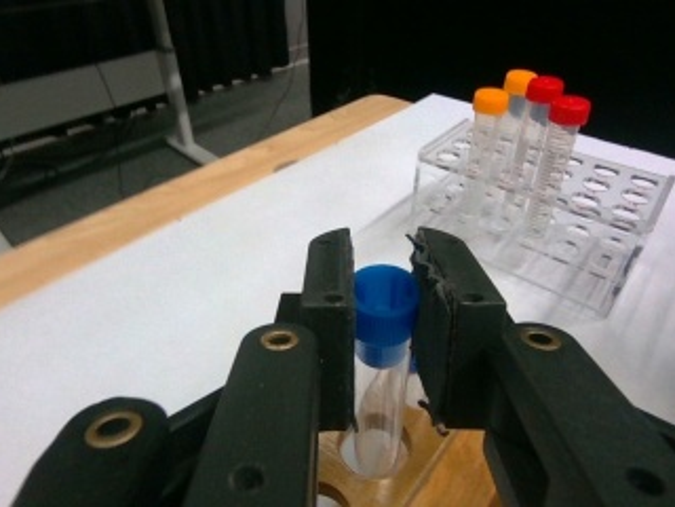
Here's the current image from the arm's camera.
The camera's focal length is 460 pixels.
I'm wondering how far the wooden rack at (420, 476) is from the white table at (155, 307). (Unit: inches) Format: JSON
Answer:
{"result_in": 9.1}
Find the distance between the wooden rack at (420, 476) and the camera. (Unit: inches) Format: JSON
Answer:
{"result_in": 5.4}
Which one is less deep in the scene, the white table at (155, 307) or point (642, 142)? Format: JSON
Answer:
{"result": "white table at (155, 307)"}
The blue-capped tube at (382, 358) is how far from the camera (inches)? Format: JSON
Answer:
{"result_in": 3.8}
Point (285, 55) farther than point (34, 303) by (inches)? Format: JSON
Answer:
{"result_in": 89.6}
